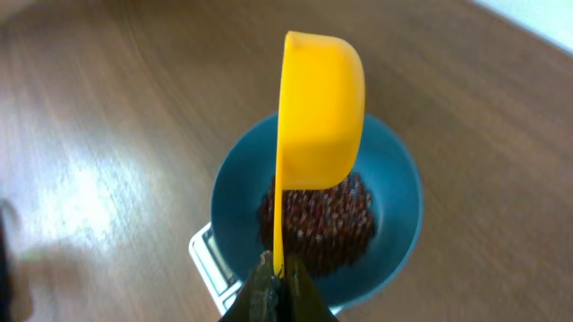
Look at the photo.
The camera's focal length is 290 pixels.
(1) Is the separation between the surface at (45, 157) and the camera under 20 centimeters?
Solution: no
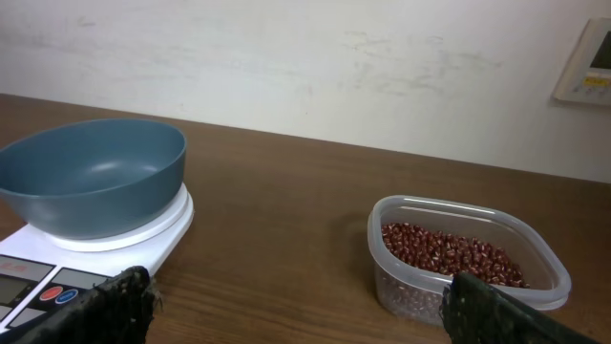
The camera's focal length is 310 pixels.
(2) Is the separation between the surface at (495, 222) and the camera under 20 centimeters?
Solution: no
